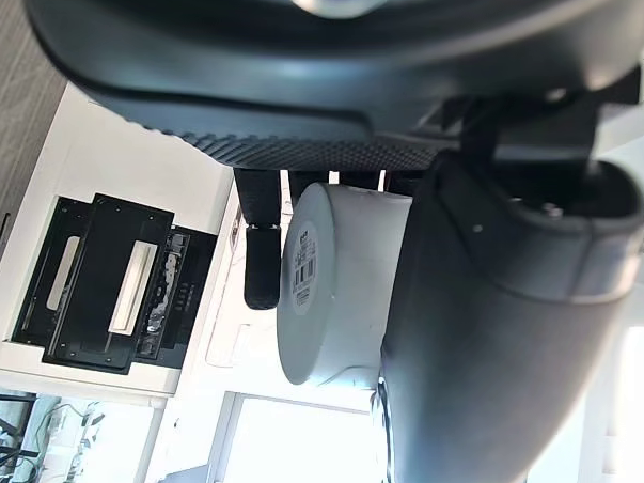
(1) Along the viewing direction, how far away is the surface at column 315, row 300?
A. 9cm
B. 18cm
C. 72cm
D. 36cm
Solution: A. 9cm
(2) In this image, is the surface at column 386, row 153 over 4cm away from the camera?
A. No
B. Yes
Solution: B. Yes
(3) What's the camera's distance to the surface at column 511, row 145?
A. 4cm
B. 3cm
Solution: A. 4cm
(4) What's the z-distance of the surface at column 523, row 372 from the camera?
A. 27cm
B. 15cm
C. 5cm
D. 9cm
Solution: C. 5cm
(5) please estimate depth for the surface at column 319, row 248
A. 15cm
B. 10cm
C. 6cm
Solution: B. 10cm
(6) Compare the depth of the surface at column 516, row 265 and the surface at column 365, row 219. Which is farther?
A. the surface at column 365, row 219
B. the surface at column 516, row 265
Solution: A. the surface at column 365, row 219
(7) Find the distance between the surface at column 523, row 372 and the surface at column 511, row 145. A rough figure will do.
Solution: 3cm.
